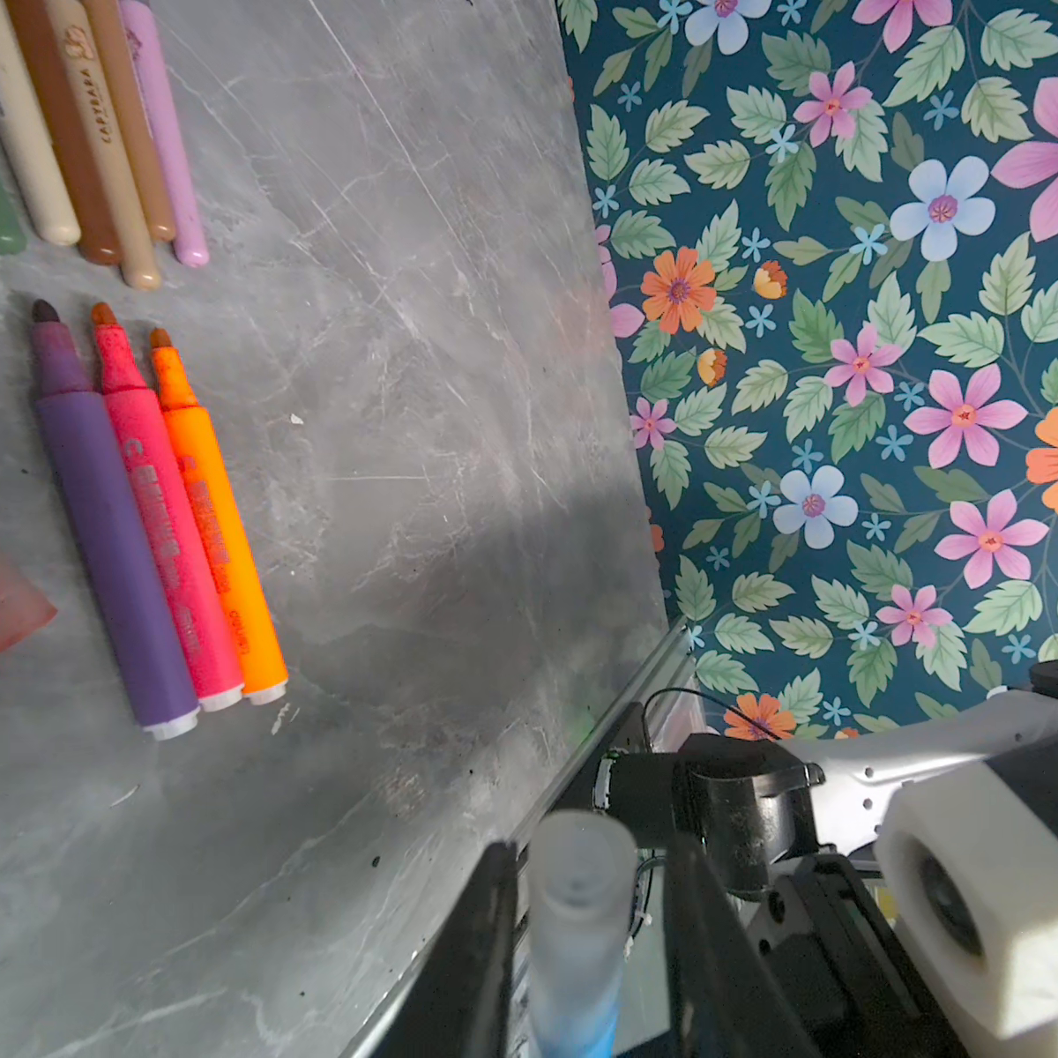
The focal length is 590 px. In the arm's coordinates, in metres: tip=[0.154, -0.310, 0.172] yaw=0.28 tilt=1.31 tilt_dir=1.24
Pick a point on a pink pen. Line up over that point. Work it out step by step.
Pink pen: pixel (133, 406)
Going straight down, the gripper lands at: (22, 869)
Error right in the picture ≈ -0.021 m (measured parallel to the ground, though from here the point appears right of the landing spot)
Error up in the picture ≈ 0.119 m
Picture right, in the arm's axes = (cos(yaw), sin(yaw)) = (cos(0.28), sin(0.28)) = (0.961, 0.276)
Picture up, in the arm's axes = (-sin(yaw), cos(yaw)) = (-0.276, 0.961)
Move = error right * picture right + error up * picture up = -0.021 * (0.961, 0.276) + 0.119 * (-0.276, 0.961) = (-0.053, 0.109) m
Target = tip + move = (0.154, -0.310) + (-0.053, 0.109) = (0.101, -0.201) m
Length of the move = sqrt((-0.053)^2 + 0.109^2) = 0.121 m
Lined up before the move (within 0.02 m)? 0.121 >= 0.02, so no
